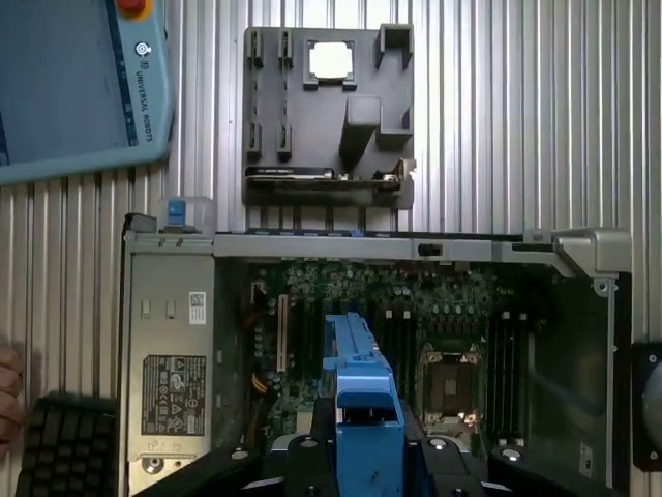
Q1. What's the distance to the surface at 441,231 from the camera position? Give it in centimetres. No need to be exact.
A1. 49

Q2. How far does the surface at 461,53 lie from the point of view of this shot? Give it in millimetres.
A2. 501

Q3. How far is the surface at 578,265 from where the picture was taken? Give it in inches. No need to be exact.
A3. 13

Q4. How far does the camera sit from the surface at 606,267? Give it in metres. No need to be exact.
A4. 0.33

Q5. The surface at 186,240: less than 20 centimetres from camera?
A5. Nope.

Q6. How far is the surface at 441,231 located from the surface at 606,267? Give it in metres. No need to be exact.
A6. 0.19

